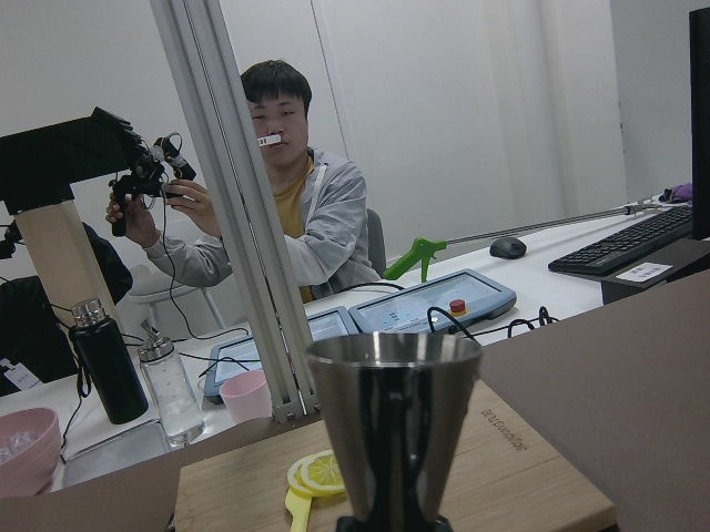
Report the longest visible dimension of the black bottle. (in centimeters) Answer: 22.6 cm.
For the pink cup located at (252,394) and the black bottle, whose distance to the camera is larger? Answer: The black bottle.
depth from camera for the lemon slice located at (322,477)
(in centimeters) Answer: 45.0 cm.
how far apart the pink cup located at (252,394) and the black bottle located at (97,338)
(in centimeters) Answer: 32.8 cm.
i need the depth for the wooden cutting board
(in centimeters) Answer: 40.6 cm.
